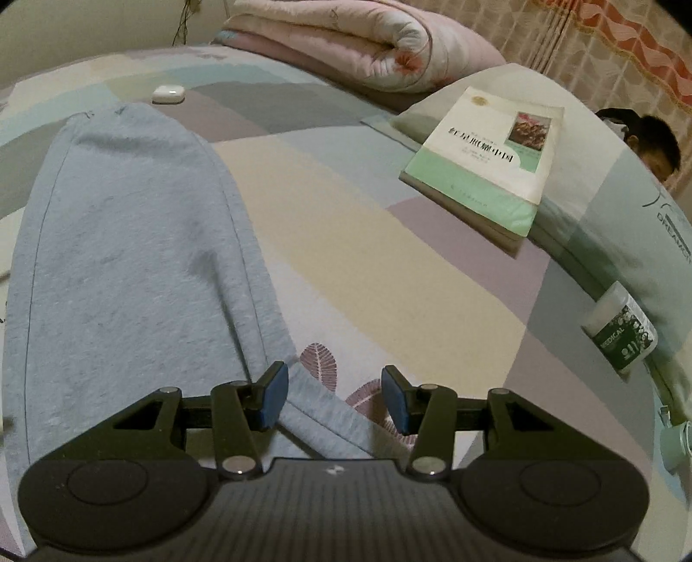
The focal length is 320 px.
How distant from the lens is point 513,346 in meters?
0.230

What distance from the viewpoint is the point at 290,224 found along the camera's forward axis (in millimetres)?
246

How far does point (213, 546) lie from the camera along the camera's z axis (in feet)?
0.110

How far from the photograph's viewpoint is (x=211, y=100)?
1.301ft

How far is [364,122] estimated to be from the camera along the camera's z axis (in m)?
0.479

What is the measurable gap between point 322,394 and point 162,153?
0.260 metres

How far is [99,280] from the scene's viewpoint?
15.8 centimetres

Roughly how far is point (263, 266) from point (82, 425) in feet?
0.454

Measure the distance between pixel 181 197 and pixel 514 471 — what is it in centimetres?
25.7

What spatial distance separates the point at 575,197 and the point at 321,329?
0.390 meters

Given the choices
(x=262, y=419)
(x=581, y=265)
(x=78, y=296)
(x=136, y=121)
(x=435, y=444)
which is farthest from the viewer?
(x=581, y=265)

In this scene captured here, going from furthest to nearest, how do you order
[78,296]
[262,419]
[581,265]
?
[581,265], [78,296], [262,419]

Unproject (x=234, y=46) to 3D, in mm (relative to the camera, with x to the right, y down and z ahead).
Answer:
(-348, -859, 812)

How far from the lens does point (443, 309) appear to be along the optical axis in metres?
0.234

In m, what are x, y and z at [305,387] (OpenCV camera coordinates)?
(-0.014, 0.041, 0.145)

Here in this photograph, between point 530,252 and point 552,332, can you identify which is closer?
point 552,332

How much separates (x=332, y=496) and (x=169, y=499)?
0.029m

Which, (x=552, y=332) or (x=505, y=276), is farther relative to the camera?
(x=505, y=276)

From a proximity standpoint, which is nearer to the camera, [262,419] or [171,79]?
[262,419]

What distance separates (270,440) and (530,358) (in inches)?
8.39

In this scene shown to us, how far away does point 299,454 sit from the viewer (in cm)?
12.8

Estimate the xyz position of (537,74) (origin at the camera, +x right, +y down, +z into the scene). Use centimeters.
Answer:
(38.7, -43.1, 41.6)

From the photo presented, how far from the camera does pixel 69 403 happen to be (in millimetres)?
111
